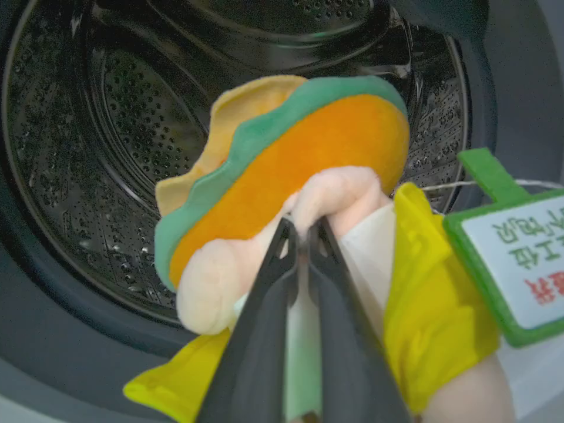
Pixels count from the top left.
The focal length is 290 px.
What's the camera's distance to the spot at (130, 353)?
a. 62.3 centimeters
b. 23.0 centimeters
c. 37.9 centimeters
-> b
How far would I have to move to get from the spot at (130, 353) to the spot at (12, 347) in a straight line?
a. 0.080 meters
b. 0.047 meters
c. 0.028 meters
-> a
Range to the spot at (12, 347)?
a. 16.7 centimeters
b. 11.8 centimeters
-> a
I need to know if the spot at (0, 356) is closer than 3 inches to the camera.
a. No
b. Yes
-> a
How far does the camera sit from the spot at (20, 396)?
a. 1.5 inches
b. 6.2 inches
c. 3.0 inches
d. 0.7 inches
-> b
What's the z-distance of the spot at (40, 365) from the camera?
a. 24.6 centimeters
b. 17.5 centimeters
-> b
